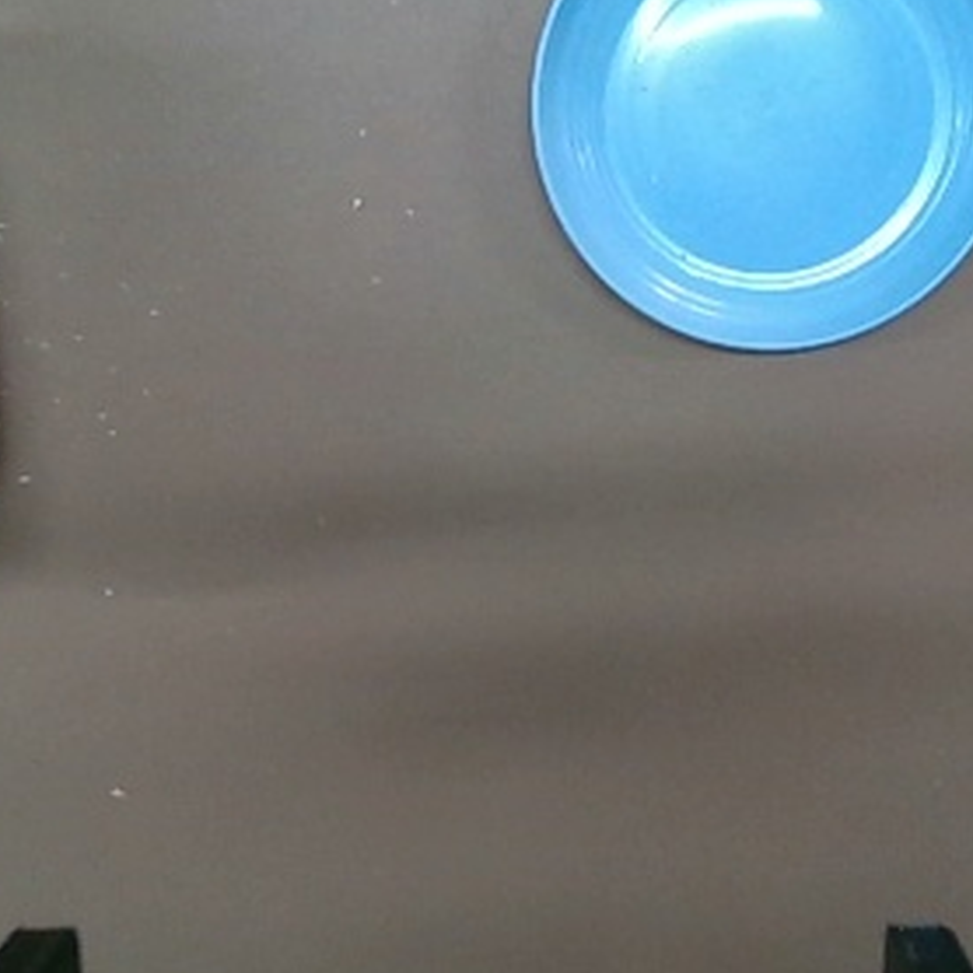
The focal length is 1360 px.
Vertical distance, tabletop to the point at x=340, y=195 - 0 centimeters
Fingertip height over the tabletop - 44 centimeters
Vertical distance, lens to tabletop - 59 centimeters
